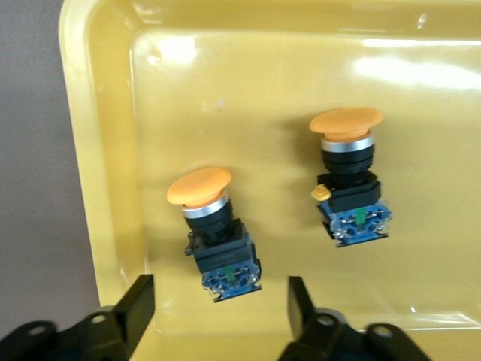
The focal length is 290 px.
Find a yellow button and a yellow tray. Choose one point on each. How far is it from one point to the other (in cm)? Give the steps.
Yellow button: at (199, 188), depth ≈ 16.2 cm
Yellow tray: at (183, 86), depth ≈ 17.2 cm
Offset in the image plane ≈ 6.1 cm
Depth offset = 17.2 − 16.2 = 1.0 cm
Straight-line distance = √(offset in the image plane² + depth offset²) = √(6.1² + 1.0²) = 6.2 cm
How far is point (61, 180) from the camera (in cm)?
18.8
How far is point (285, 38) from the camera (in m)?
0.167
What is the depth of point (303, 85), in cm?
17.5
